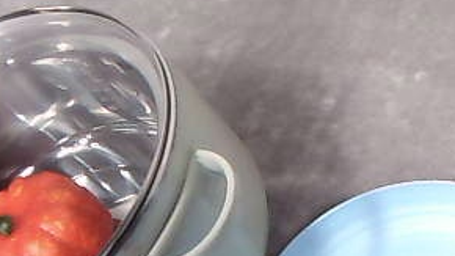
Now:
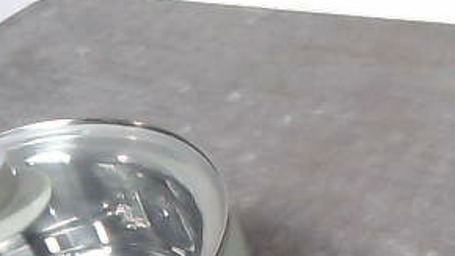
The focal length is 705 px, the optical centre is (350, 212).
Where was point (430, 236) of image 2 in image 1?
[419, 52]
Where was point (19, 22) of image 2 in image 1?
out of view
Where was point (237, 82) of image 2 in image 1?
out of view
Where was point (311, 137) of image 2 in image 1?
out of view
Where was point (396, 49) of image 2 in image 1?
out of view
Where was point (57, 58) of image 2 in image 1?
out of view
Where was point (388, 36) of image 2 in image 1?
out of view
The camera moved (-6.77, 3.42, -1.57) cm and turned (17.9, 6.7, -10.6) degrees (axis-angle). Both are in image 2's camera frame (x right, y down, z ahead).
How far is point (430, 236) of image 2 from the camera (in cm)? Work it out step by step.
Match in image 1: (419, 52)
Lens distortion: small
Without the rotation = (419, 52) rotated by (-17.9, -6.7, 10.6) degrees = (343, 282)
Shift in x = 343 - 430 = -87 px
Pixels from centre = 343 - 350 = -7 px
Depth = (focal length * move right - pixels from centre * move ahead) / shift = (705 * (-6.77) - (-7) * (-1.57)) / (-87) = (-4772.85 - 10.99) / (-87) = -4783.84 / (-87) = 55.0 cm
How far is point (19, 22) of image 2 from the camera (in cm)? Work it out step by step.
Match in image 1: out of view, so can't triangulate
Depth: about 97.0 cm
